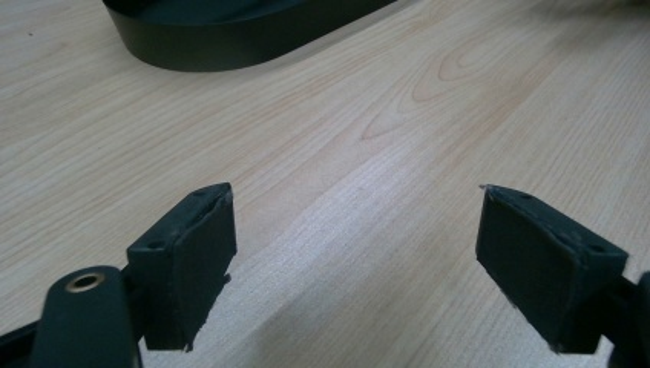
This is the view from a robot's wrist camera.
farther of the point at (x=497, y=111) and the point at (x=140, y=324): the point at (x=497, y=111)
farther of the point at (x=223, y=129) and the point at (x=109, y=43): the point at (x=109, y=43)
farther of the point at (x=462, y=344) and the point at (x=374, y=88): the point at (x=374, y=88)
the point at (x=48, y=117) depth value: 7.5 inches
